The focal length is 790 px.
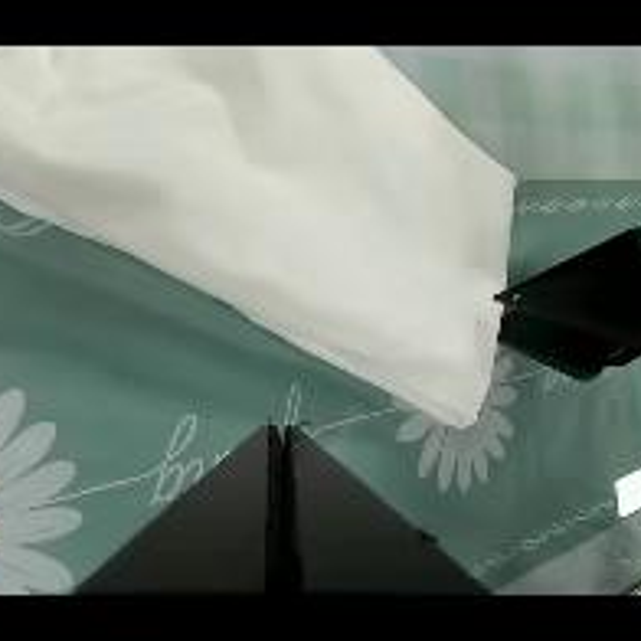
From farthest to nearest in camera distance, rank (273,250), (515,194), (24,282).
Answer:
1. (515,194)
2. (273,250)
3. (24,282)

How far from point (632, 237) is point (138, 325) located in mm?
261

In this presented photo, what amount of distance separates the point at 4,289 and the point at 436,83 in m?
0.31

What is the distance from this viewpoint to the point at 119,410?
0.34m

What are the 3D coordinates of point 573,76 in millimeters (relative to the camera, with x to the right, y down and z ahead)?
(192, -185, 607)

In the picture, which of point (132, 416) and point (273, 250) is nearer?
point (132, 416)

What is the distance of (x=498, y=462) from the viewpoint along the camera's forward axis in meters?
0.51

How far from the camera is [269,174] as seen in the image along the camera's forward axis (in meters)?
0.41

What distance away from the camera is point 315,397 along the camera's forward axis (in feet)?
1.36

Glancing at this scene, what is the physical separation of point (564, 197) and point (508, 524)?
241mm

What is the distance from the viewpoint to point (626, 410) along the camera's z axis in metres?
0.62

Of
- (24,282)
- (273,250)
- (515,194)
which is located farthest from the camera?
(515,194)

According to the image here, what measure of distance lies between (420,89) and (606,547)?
361 millimetres

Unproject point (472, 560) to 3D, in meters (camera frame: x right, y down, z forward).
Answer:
(0.094, 0.149, 0.488)

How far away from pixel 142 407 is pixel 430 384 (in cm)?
19.2

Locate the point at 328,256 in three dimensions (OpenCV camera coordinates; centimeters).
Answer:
(0.4, -3.4, 42.6)

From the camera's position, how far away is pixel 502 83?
1.787 feet

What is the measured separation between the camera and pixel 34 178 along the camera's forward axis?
1.057ft

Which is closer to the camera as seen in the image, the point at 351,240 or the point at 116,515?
the point at 116,515

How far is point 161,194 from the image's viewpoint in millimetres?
362

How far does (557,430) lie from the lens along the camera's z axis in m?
0.56

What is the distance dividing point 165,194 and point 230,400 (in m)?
0.10

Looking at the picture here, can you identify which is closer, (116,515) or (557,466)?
(116,515)
